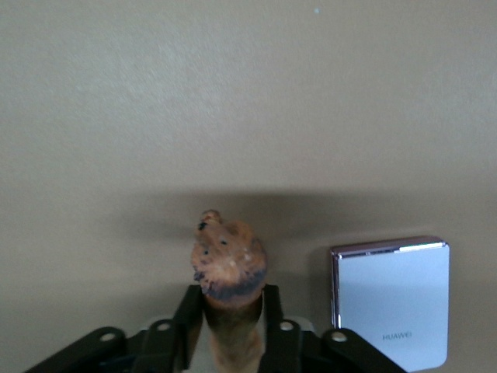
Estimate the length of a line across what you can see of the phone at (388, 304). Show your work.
True size ≈ 7.6 cm
Edges: (331, 304), (449, 304)
Apparent size = 449 - 331 = 118 px
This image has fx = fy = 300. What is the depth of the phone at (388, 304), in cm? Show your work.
Distance from the camera = focal length × true size / apparent size = 300 × 7.6 / 118 = 19.3 cm
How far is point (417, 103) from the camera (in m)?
0.187
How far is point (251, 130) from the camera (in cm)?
18.3
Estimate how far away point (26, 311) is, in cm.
18.8
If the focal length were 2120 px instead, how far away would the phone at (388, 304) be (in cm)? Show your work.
Distance from the camera = focal length × true size / apparent size = 2120 × 7.6 / 118 = 136.5 cm
